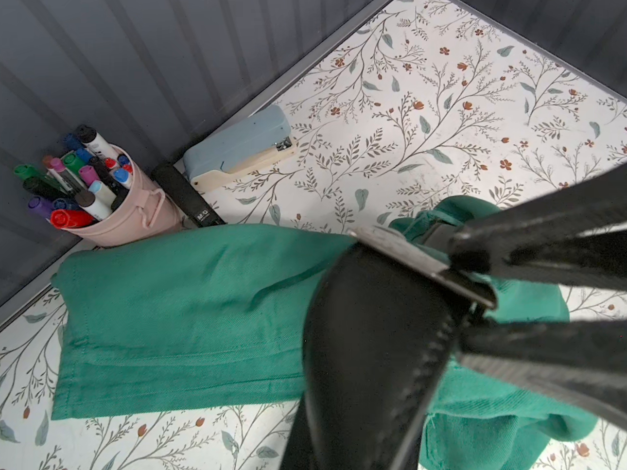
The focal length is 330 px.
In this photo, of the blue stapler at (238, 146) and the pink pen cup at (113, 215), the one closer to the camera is the pink pen cup.
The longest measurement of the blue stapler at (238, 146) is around 15 centimetres.
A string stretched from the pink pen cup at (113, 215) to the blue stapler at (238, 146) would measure 16 centimetres.
